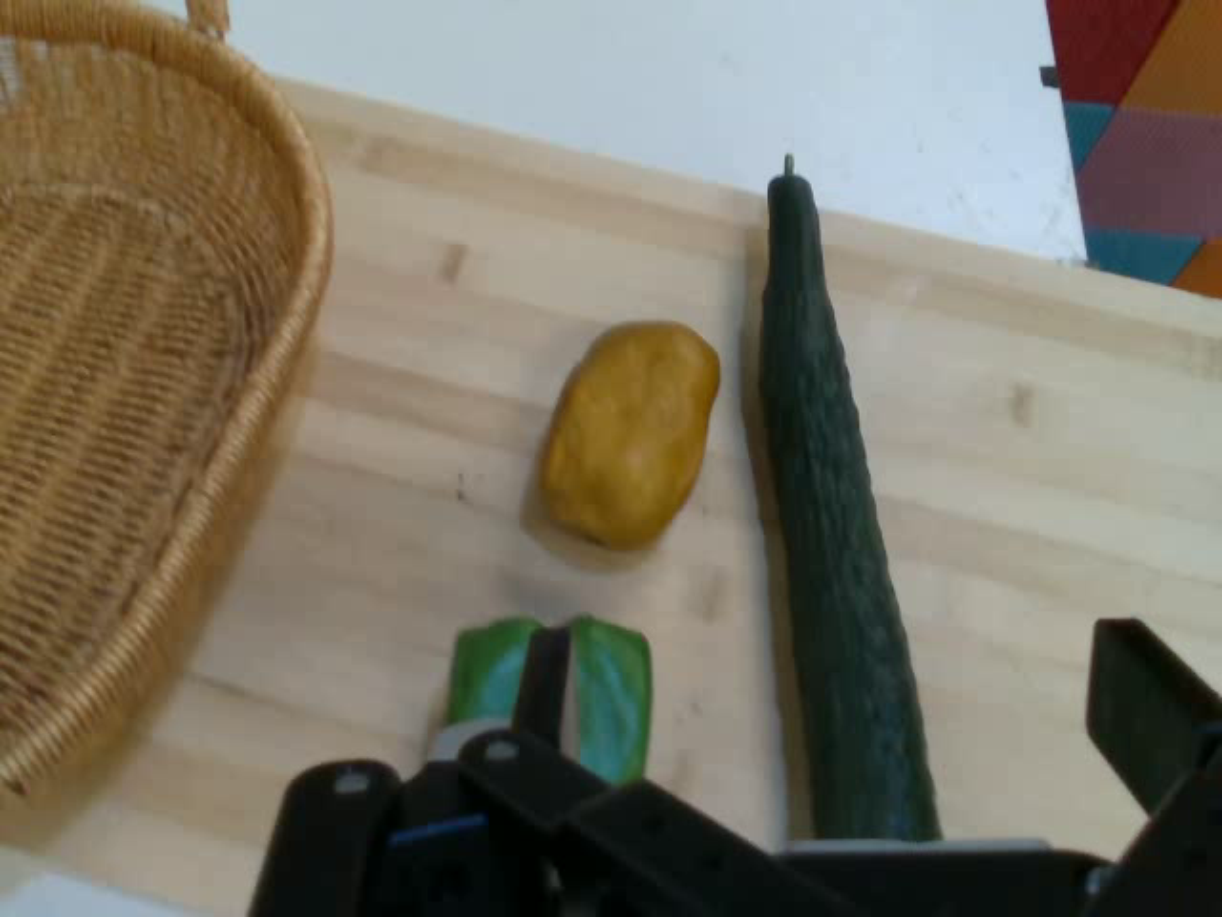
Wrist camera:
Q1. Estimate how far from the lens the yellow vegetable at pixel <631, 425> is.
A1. ~40.6 cm

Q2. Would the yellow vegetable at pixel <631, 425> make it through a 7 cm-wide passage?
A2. yes

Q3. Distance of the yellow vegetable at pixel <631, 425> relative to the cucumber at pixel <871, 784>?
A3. ~14.3 cm

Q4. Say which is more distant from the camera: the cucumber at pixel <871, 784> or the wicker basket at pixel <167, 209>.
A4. the wicker basket

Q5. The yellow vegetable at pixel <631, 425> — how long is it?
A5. ~8.5 cm

